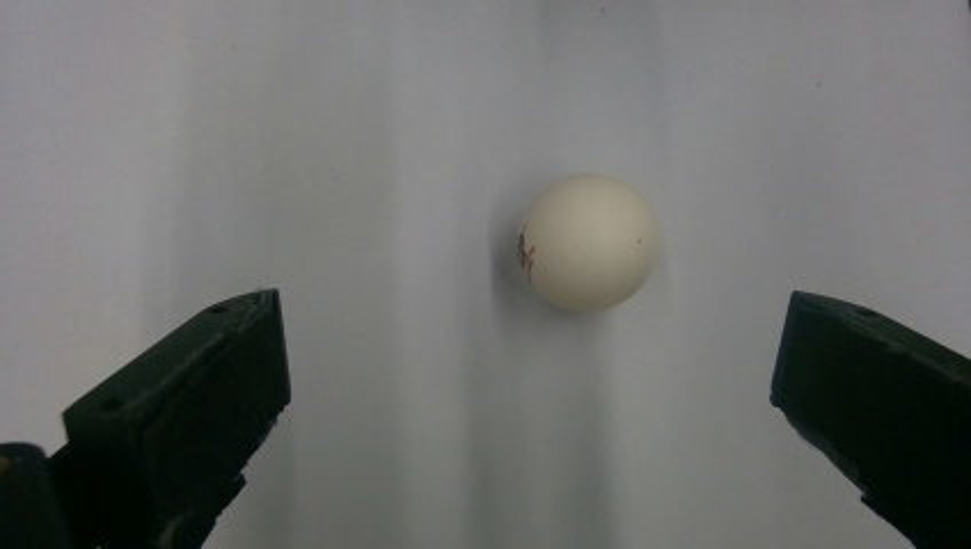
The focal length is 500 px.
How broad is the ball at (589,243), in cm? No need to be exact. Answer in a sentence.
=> The ball at (589,243) is approximately 4 cm in width.
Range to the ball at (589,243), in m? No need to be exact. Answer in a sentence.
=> Relative to the camera, the ball at (589,243) sits at a depth of 0.13 m.
